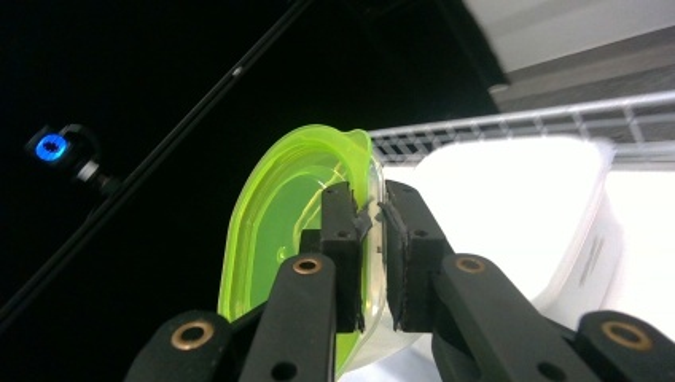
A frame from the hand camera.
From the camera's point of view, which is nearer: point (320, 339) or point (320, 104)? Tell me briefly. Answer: Point (320, 339), by the look of it.
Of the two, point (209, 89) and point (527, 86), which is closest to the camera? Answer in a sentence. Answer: Pretty sure it's point (209, 89).
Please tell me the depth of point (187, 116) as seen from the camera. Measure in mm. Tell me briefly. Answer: 1069 mm from the camera.
